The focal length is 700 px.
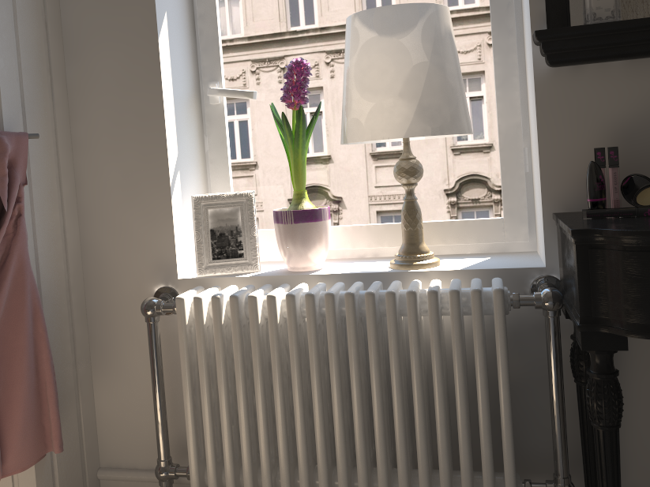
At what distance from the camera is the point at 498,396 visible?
175 centimetres

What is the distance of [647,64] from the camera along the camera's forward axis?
1.58 m

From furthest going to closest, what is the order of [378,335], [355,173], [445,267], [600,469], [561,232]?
[355,173]
[445,267]
[378,335]
[561,232]
[600,469]

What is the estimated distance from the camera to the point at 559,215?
1587mm

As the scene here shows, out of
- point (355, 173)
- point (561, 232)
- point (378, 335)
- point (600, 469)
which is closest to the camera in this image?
point (600, 469)

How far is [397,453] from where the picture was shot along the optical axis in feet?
5.44

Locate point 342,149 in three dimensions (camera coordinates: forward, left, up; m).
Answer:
(2.01, -0.05, 0.27)

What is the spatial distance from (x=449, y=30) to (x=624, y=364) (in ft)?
2.93

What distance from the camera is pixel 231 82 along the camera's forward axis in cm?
206

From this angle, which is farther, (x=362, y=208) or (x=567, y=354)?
(x=362, y=208)

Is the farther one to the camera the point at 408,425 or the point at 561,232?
the point at 408,425

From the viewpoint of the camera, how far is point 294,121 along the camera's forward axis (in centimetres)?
187

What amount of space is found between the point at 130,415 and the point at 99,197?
0.62 metres

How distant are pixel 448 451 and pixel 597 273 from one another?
564 mm

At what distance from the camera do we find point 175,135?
191cm

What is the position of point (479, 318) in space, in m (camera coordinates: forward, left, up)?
(1.57, -0.34, -0.16)

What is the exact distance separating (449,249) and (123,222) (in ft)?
3.01

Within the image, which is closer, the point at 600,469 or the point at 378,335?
the point at 600,469

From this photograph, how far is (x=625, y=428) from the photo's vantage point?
170cm

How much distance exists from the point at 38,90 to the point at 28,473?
96cm

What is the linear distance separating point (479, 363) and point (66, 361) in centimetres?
108

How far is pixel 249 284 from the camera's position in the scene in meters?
1.86

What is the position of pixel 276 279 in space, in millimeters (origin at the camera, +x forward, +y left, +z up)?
(1838, 129, -94)
